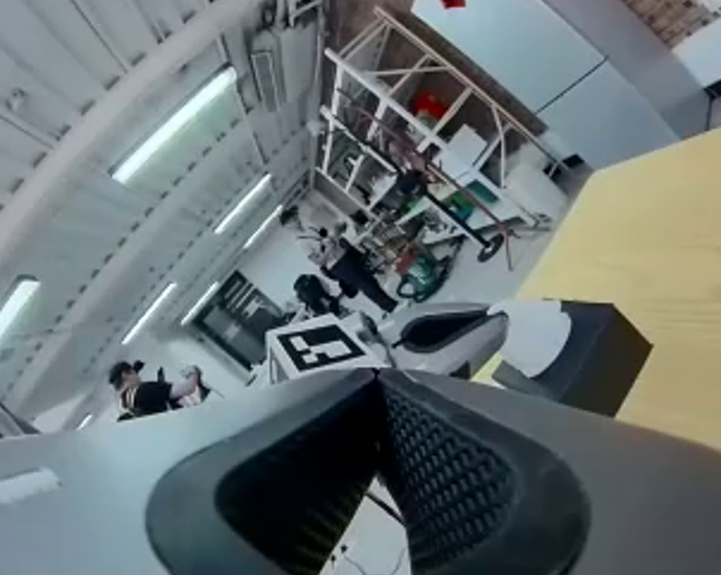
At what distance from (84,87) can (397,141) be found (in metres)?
2.066

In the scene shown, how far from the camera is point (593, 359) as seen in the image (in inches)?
11.37

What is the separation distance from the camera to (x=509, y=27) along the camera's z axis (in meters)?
1.191

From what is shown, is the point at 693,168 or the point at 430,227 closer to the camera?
the point at 693,168

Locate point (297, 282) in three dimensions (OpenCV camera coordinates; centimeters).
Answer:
(-81.4, -4.7, 470.9)

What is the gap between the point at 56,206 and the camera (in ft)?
7.593

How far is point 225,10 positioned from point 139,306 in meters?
4.203

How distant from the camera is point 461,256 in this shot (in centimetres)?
346.1

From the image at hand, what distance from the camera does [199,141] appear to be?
3382 millimetres

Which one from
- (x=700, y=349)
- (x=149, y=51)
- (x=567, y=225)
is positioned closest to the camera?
(x=700, y=349)

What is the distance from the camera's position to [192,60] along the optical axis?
2.334 meters

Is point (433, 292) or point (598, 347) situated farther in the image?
point (433, 292)

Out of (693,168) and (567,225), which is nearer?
(693,168)

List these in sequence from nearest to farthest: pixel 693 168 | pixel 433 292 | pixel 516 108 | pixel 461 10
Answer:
pixel 693 168
pixel 461 10
pixel 516 108
pixel 433 292

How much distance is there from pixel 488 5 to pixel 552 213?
56.97 inches

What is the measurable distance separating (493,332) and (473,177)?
2369mm

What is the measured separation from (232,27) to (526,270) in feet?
9.569

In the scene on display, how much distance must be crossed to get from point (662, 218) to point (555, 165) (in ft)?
8.096

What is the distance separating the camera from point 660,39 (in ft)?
3.761

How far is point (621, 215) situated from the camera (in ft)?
1.517

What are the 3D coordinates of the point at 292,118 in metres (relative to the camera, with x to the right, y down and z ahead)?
(-0.904, -2.127, 4.227)

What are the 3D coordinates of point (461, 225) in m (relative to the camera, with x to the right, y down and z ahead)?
(0.829, -0.484, 2.856)

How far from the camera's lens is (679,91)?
1.124m
